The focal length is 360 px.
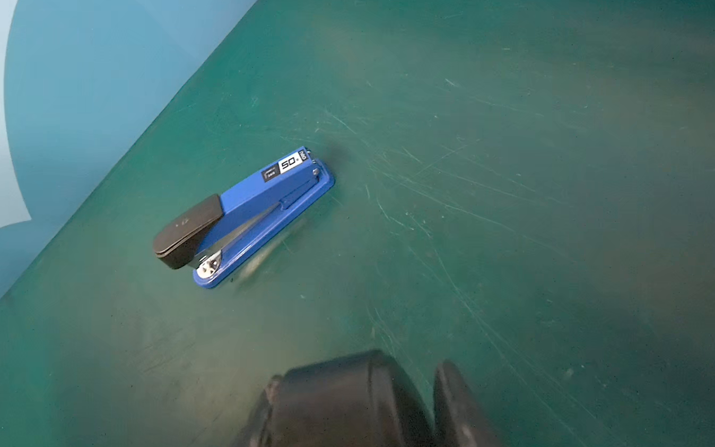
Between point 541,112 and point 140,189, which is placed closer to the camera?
point 541,112

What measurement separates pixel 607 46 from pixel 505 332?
0.20m

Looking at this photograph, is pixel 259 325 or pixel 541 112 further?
pixel 259 325

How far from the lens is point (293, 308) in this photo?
0.28 metres

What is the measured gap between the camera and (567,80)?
0.25 meters

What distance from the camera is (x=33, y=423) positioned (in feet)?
1.18

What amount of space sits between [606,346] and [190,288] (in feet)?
1.05

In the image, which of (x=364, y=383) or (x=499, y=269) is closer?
(x=364, y=383)

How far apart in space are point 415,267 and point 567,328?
0.301 feet

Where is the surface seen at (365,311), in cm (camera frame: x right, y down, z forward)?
(0.5, 5.5, 25.4)

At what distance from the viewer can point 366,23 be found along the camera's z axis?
1.254 ft

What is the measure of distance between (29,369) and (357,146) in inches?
16.56

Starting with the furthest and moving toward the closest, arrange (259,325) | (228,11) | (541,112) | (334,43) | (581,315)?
(228,11), (334,43), (259,325), (541,112), (581,315)

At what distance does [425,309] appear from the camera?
0.24m

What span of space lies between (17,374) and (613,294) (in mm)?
561

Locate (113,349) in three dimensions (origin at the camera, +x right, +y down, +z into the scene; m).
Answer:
(-0.235, 0.111, 0.352)

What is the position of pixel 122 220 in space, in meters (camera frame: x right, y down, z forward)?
(-0.291, -0.006, 0.437)

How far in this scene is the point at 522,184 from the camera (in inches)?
9.45

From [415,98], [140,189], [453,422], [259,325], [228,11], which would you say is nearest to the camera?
[453,422]

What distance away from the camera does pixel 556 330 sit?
203 mm

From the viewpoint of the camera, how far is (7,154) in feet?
1.51

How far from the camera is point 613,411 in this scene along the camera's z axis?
0.18 m

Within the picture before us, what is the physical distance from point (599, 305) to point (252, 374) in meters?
0.23
